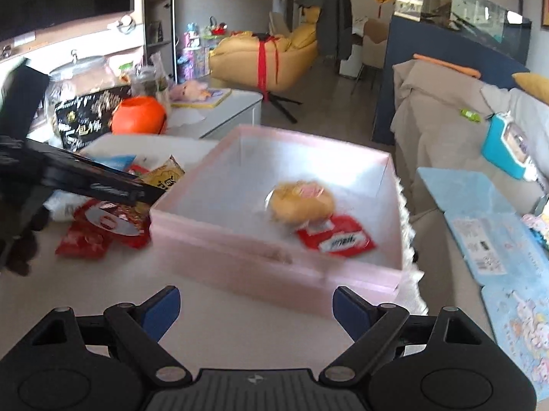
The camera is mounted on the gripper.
> What is the longest dimension of the round bun?
around 0.07 meters
> Order the pink box and the red sachet at (x=339, y=236) by distance to the camera: which is closest?
the pink box
